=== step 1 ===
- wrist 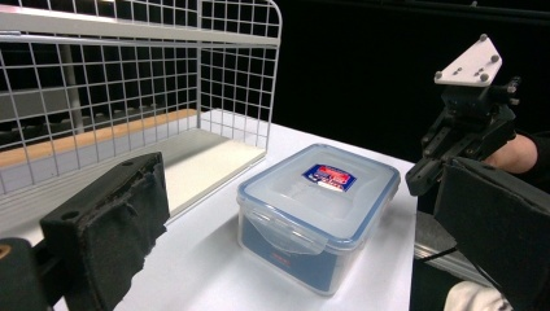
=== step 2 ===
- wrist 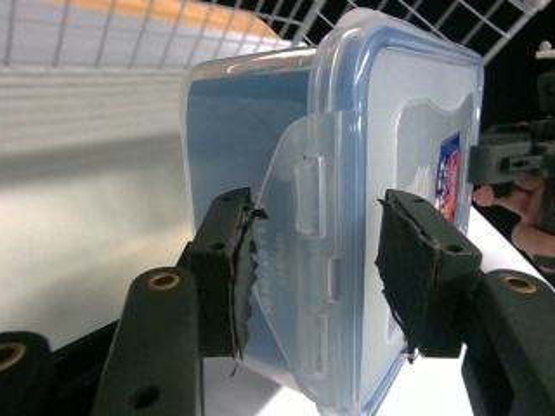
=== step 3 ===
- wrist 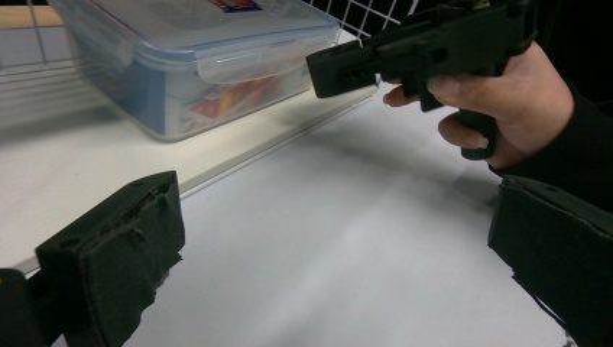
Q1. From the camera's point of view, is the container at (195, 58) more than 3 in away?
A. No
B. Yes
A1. B

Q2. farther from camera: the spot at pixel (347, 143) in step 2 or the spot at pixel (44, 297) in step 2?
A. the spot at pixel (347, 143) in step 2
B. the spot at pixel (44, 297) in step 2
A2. B

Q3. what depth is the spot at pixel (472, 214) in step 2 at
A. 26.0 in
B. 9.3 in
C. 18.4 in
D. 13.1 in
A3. C

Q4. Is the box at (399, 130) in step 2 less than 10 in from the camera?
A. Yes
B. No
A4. A

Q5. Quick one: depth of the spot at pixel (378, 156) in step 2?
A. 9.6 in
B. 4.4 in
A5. B

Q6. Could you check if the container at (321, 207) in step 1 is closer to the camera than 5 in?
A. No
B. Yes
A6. A

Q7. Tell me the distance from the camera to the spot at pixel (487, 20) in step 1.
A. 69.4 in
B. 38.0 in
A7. B

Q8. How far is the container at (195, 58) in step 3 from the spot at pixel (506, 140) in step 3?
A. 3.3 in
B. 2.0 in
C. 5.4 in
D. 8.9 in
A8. D

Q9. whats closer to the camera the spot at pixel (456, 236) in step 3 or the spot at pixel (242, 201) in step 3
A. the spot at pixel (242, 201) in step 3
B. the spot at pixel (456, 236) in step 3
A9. A

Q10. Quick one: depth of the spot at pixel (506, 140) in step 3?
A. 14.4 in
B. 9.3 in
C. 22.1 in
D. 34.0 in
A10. B

